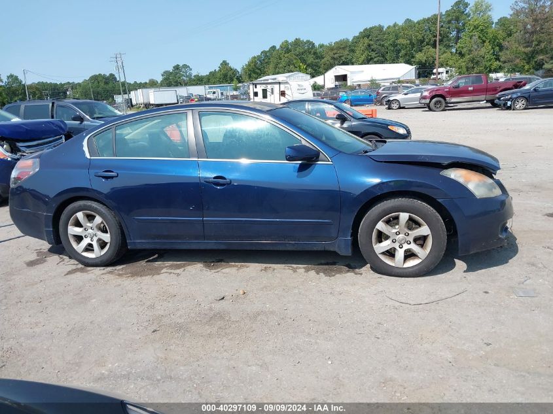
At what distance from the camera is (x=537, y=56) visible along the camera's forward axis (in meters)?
56.6

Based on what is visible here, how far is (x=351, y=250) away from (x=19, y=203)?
3586 millimetres

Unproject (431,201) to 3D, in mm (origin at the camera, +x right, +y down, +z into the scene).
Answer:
(1374, -46, 4070)

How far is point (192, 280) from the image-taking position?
436 centimetres

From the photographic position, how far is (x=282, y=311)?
3.66 metres

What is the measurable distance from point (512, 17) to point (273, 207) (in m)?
64.6

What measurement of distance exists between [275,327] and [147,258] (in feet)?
7.13

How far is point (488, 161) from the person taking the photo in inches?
169

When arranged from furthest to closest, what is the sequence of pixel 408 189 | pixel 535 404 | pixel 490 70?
pixel 490 70
pixel 408 189
pixel 535 404

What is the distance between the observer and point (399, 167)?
4.09 m

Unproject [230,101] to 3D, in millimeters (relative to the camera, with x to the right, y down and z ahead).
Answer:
(-472, -1085, 4730)

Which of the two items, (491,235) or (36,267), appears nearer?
(491,235)

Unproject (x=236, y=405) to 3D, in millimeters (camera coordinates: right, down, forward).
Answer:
(-229, 1136, 2633)

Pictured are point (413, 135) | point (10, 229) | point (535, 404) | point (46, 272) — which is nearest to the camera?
point (535, 404)

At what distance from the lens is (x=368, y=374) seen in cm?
283

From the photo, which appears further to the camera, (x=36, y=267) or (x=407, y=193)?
(x=36, y=267)

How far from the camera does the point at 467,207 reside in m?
3.95

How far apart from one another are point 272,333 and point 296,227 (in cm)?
117

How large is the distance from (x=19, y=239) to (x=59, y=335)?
3.07 metres

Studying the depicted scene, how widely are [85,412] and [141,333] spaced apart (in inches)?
73.4

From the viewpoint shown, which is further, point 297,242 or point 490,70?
point 490,70

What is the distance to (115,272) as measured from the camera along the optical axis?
4684 mm

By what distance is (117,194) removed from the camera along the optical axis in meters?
4.54
